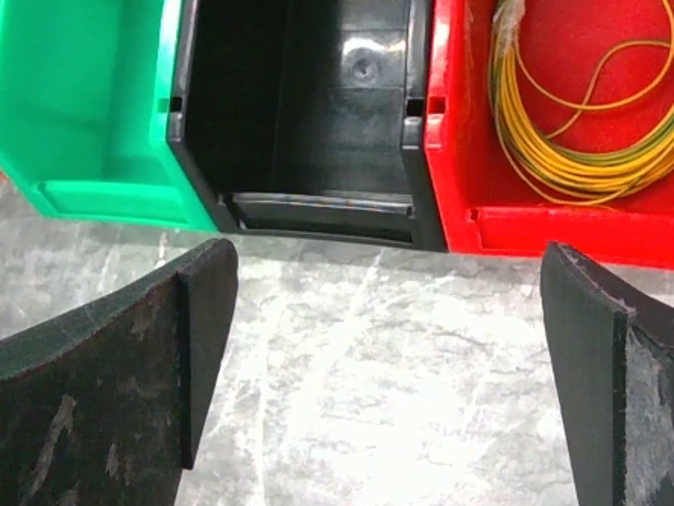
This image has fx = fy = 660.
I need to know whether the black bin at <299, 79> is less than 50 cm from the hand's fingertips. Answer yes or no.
yes
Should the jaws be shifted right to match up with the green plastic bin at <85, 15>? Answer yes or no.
no
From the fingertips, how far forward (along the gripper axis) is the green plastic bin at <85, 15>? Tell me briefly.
23.4 cm along the approach axis.
